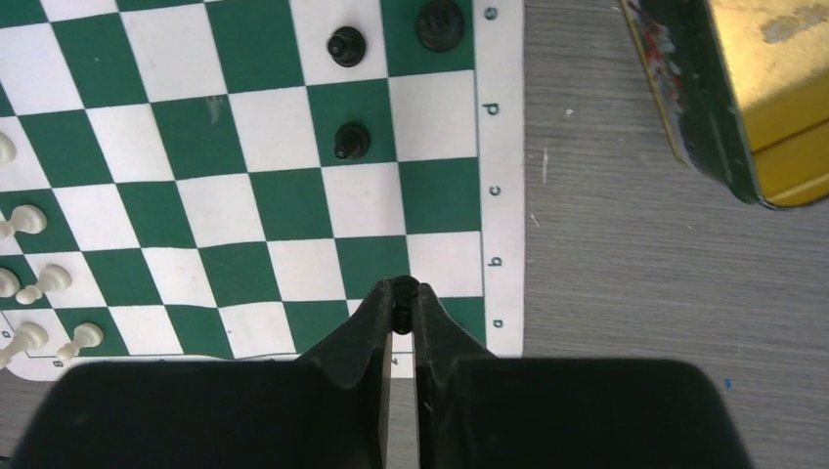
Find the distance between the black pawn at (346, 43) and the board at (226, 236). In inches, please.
5 in
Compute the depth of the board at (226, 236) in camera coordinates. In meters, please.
It's 0.22 m away.
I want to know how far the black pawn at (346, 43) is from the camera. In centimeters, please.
The camera is 17 cm from the black pawn at (346, 43).
